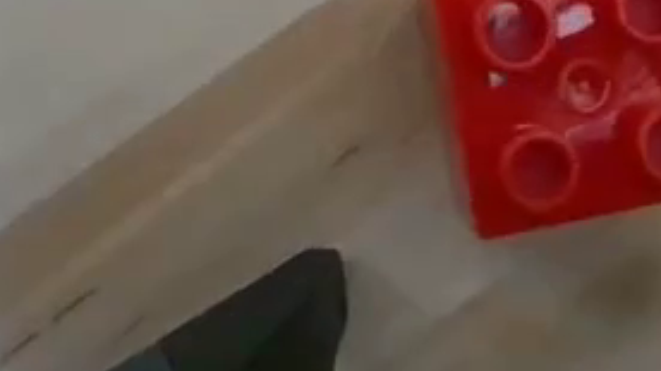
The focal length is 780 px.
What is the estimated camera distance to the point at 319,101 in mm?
106

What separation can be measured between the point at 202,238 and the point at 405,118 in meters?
0.032

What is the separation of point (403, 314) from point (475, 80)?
0.129 feet

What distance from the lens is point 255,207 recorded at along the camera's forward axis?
10.9 centimetres

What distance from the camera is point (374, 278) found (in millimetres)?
111

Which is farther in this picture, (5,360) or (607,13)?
(5,360)

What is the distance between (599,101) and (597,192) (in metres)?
0.011

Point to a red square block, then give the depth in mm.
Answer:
(583, 84), 87 mm

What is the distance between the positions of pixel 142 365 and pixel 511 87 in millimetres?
48

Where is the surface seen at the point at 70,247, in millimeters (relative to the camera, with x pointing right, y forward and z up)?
(-34, 111, -8)

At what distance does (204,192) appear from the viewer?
4.29 inches

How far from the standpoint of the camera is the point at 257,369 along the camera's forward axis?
0.252 ft

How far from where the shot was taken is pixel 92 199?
110mm

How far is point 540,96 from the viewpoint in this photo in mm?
87

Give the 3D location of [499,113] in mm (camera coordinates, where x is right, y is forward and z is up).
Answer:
(20, 88, 8)

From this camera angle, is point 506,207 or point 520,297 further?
point 520,297

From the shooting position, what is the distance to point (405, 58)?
4.13 inches

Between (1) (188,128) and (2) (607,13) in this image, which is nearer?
(2) (607,13)
